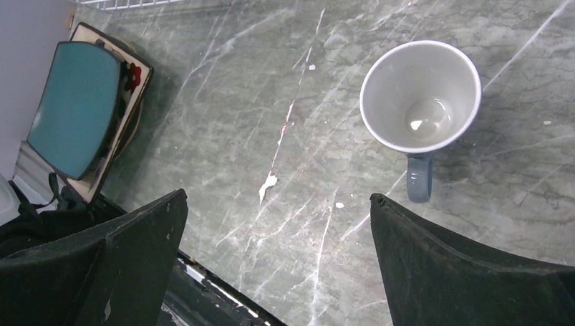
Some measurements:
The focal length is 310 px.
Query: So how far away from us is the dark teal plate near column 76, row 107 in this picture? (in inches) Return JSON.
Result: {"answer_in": 17.3}
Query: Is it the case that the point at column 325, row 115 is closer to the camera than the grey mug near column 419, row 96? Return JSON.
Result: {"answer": false}
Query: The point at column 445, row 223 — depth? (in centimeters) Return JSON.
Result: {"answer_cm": 25.1}
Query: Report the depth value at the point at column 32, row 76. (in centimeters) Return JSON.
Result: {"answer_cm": 59.4}
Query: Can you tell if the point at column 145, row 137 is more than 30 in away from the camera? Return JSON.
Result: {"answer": false}
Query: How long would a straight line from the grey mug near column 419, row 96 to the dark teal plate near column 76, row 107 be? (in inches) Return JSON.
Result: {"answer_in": 17.7}
